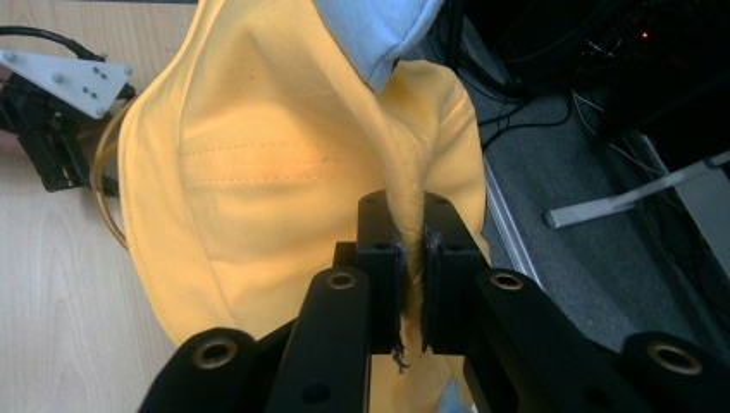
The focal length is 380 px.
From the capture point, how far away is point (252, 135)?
0.140m

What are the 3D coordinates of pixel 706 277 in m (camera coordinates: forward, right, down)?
(1.560, 1.436, 0.302)

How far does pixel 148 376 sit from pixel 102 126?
24.9 cm

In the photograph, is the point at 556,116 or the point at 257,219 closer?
the point at 257,219

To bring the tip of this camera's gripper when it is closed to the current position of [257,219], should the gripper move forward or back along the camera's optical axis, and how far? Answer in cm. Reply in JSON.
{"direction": "forward", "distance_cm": 2.9}

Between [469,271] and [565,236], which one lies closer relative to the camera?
[469,271]

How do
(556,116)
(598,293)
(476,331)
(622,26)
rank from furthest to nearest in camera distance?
1. (556,116)
2. (622,26)
3. (598,293)
4. (476,331)

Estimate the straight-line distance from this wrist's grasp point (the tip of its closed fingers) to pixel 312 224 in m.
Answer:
0.038

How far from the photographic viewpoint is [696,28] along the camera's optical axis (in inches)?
49.07

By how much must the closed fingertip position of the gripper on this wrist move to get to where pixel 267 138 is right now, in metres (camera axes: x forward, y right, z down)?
(0.026, -0.044, -0.031)

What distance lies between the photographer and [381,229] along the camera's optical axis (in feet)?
0.287

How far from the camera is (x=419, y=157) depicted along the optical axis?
0.093 m

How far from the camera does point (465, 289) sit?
3.11 inches

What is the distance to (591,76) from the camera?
5.386 ft

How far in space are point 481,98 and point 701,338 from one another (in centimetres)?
124.8

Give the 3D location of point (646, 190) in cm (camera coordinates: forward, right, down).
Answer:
(137.0, 104.1, -5.9)

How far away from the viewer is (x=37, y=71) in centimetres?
27.7

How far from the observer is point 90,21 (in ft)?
1.506

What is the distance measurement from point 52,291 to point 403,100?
1.291ft

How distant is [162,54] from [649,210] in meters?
1.890

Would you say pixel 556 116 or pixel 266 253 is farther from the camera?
pixel 556 116

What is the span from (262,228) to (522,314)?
4.05 inches

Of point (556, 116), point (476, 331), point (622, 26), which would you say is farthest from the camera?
point (556, 116)

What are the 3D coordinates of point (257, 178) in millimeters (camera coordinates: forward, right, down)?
(139, -40, -10)

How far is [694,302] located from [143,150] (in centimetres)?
197.7

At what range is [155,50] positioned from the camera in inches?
18.61

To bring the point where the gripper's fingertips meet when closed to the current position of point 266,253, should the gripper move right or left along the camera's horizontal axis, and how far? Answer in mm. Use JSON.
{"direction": "left", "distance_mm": 47}
